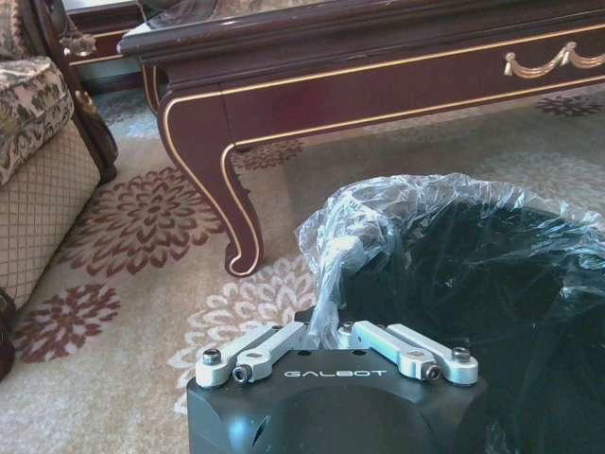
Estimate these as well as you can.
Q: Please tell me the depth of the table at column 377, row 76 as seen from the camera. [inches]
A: 24.2 inches
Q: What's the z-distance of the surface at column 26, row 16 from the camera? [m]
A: 0.964 meters
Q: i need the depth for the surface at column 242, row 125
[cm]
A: 63.2 centimeters
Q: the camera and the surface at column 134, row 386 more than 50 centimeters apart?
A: yes
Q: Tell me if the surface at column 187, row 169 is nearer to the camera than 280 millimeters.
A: no
